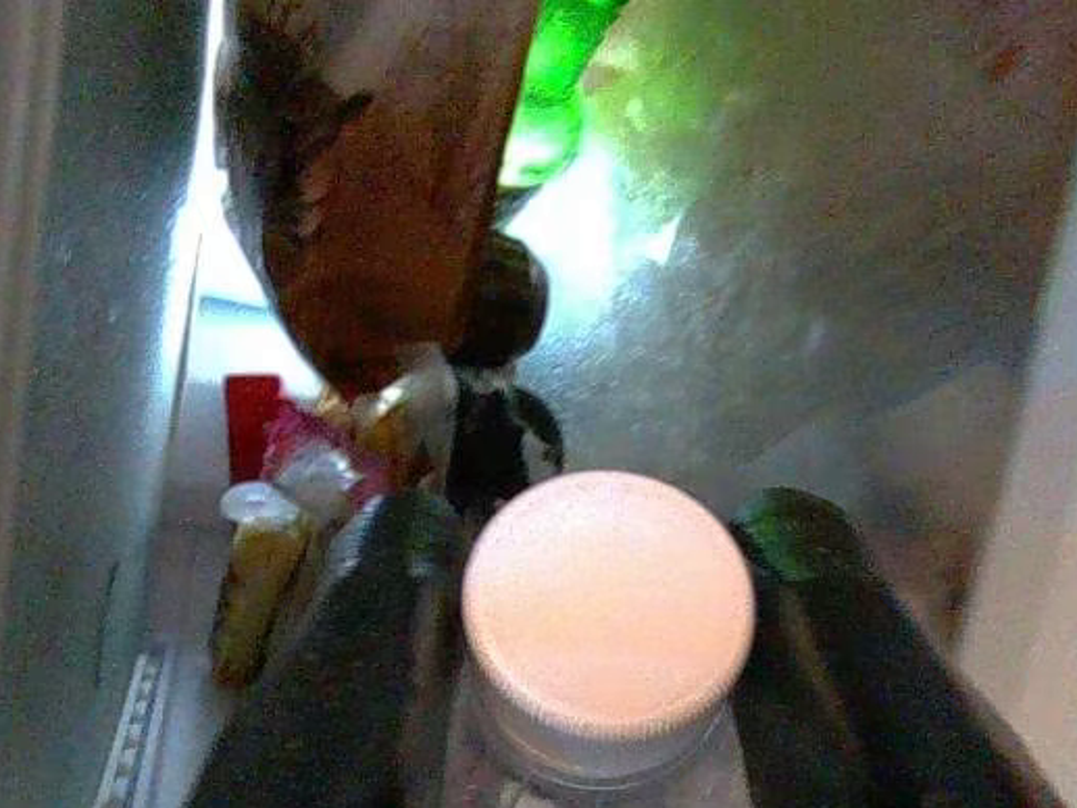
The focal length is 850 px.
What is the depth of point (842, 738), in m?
0.07
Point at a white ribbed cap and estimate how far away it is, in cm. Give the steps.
Location: (609, 609)
Endpoints: (558, 477), (666, 756)
Span in pixels = √((666 − 558)² + (756 − 477)²) = 299 px
Actual span ≈ 3.0 cm
Distance from the camera = focal length × actual span ÷ span in pixels = 850 × 3.0 ÷ 299 = 8.5 cm
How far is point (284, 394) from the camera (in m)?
0.47
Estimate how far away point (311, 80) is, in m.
0.27
